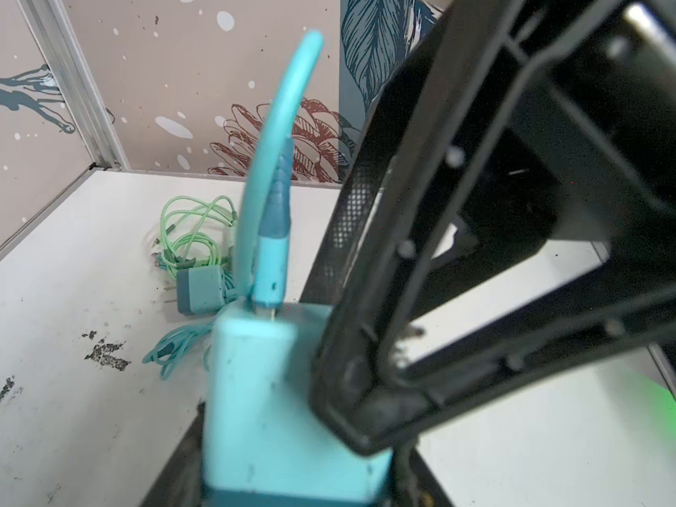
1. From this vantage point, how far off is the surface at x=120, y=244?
427 millimeters.
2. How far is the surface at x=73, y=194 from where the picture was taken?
494 millimeters.
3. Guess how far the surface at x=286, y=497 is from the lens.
76 millimeters.
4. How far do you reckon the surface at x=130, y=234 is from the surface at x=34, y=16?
325 millimeters.
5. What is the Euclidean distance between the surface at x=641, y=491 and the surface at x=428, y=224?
328 millimeters.
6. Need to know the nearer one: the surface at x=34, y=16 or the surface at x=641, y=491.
The surface at x=641, y=491.
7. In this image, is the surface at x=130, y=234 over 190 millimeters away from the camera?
Yes.
